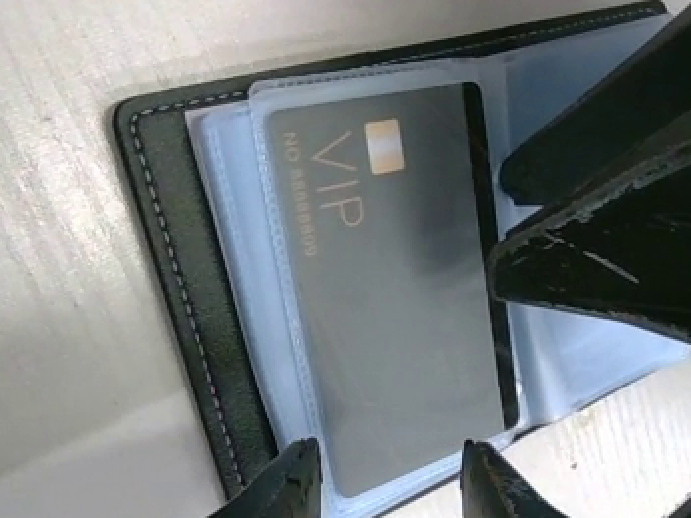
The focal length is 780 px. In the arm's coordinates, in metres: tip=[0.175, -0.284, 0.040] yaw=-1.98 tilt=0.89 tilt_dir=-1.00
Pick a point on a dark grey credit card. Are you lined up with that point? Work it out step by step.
Dark grey credit card: at (393, 275)
Going straight down, the gripper lands at: (320, 427)
Error right in the image: about 0.018 m
Error up in the image: about 0.033 m
Image right, in the arm's axes = (cos(yaw), sin(yaw)) = (cos(-1.98), sin(-1.98)) = (-0.398, -0.917)
Image up, in the arm's axes = (-sin(yaw), cos(yaw)) = (0.917, -0.398)
Move = error right * image right + error up * image up = 0.018 * (-0.398, -0.917) + 0.033 * (0.917, -0.398) = (0.023, -0.030) m
Goal = tip + move = (0.175, -0.284) + (0.023, -0.030) = (0.198, -0.314) m
Length of the move = sqrt(0.023^2 + (-0.030)^2) = 0.038 m
Lined up (within 0.02 m)? 0.038 >= 0.02, so no
